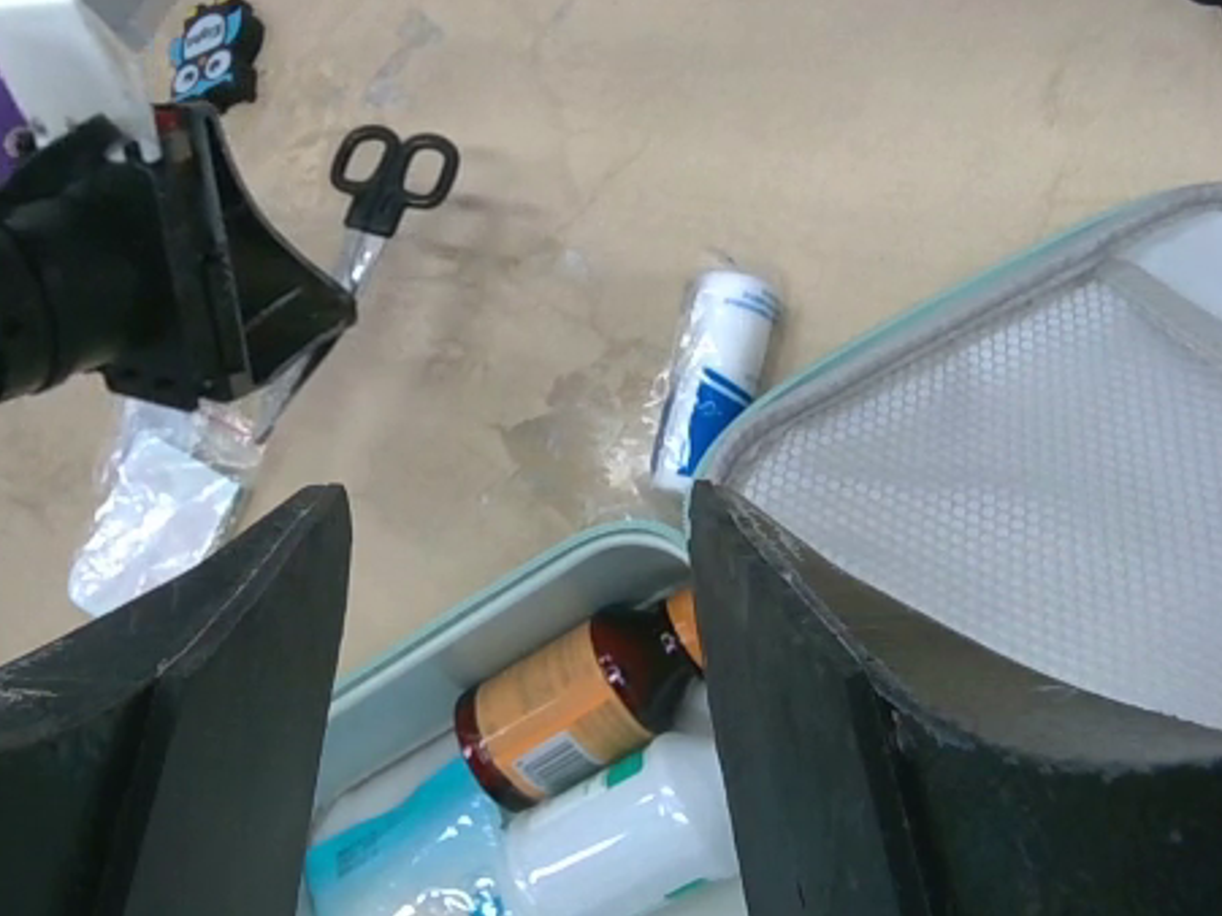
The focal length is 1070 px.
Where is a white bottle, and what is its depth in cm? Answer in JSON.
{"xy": [638, 836], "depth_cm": 32.0}
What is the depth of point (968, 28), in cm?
40.3
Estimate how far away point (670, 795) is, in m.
0.318
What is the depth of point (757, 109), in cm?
43.5
